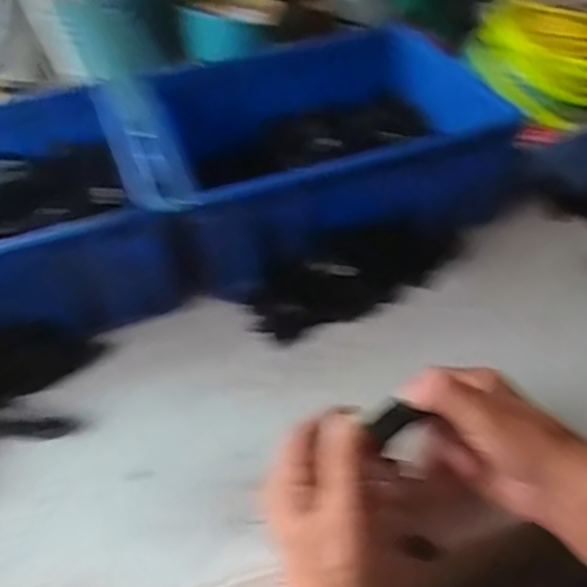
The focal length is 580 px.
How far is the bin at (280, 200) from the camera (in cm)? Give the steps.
Opposite edges: (131, 200), (508, 103)
Actual size: about 41.4 cm
Size in pixels = sqrt((508 - 131)^2 + (200 - 103)^2) = 389 px
Distance = focal length * actual size / size in pixels = 580 * 41.4 / 389 = 61.7 cm
